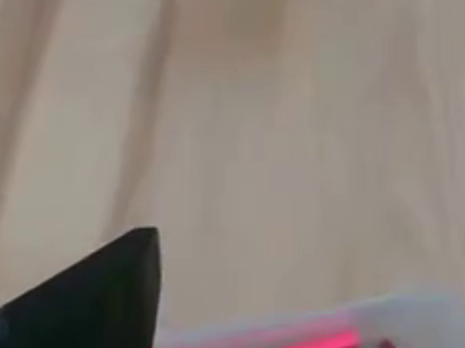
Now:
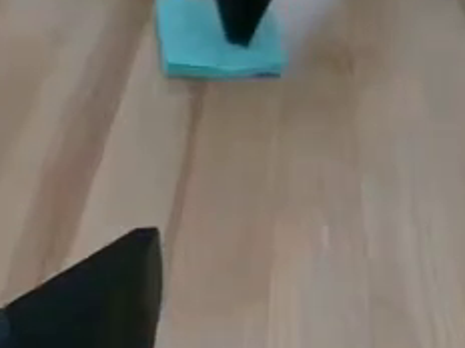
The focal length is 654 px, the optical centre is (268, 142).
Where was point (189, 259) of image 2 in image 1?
[194, 5]
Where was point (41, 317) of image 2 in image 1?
on the gripper
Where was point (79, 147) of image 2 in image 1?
out of view
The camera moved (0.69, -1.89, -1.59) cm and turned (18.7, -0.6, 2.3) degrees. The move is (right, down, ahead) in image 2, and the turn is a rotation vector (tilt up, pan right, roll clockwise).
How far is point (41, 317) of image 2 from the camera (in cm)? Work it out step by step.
Same point in image 1: it moves with the camera, so can't triangulate
Depth ≈ 7.2 cm
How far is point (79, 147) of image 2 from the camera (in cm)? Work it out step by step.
Same point in image 1: out of view, so can't triangulate
Depth ≈ 34.2 cm
